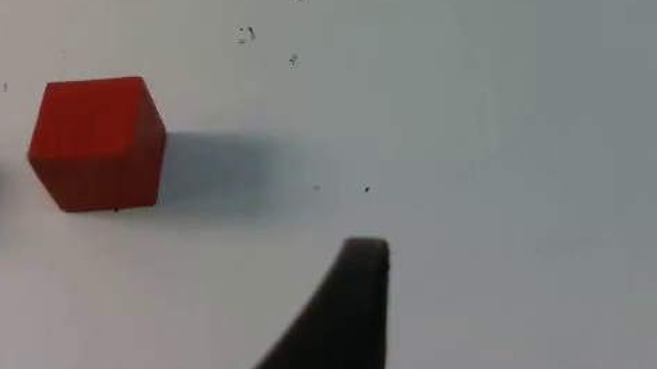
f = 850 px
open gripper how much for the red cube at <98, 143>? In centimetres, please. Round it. The red cube at <98, 143>: about 7 cm.
